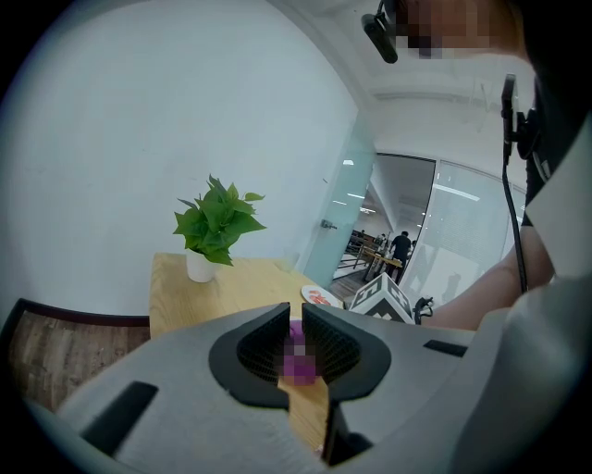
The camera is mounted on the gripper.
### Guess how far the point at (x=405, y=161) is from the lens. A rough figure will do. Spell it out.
One hundred sixty-three centimetres.

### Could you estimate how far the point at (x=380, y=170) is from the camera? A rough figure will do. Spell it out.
Two hundred twenty-six centimetres.

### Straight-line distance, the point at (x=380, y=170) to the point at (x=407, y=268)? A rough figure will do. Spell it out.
One hundred eighty-two centimetres.

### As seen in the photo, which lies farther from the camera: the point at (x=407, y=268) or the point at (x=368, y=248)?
The point at (x=368, y=248).

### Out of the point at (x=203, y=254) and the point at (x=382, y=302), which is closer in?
The point at (x=382, y=302).

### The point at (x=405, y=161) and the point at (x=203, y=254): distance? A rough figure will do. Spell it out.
Two hundred fifty-four centimetres.

